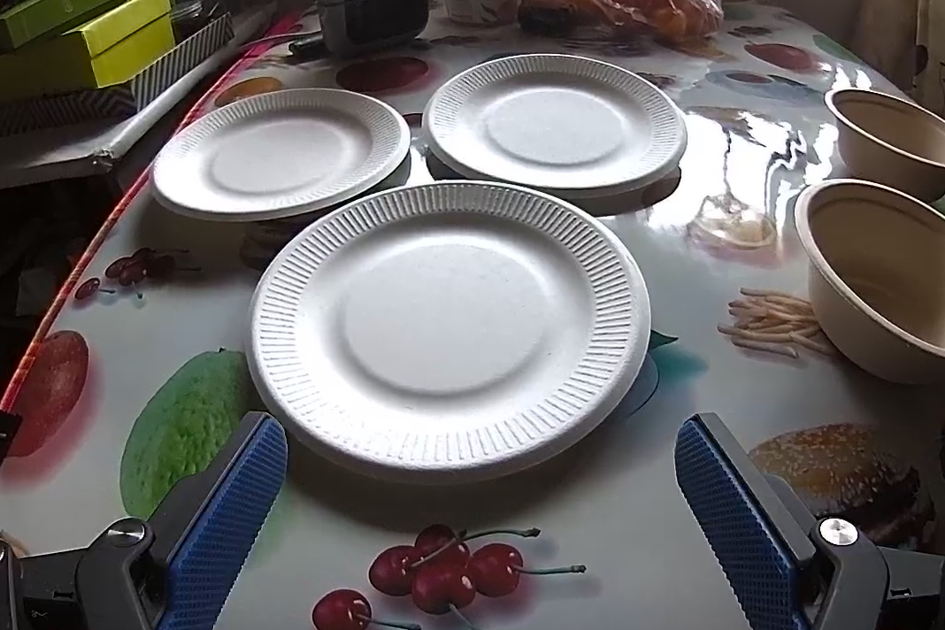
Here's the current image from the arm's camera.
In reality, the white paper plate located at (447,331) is 0.168 m wide.
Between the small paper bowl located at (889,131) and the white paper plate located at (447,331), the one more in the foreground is the white paper plate.
